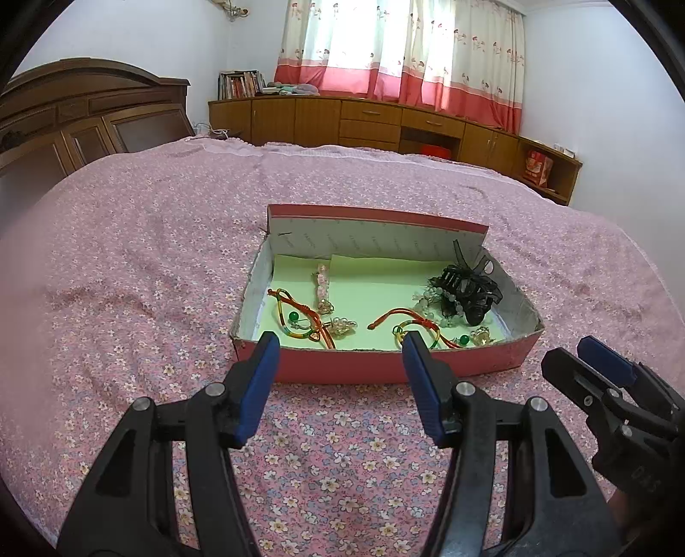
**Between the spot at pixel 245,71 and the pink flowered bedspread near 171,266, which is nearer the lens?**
The pink flowered bedspread near 171,266, it seems.

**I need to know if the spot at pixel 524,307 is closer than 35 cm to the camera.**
yes

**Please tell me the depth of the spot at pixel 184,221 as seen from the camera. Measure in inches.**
It's roughly 15.0 in from the lens.

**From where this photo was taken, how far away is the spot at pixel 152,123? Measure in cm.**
96.0 cm or so.

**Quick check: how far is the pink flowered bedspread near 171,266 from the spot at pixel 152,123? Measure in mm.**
Looks like 1281 mm.

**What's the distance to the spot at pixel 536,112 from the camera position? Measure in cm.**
Close to 167.1 cm.

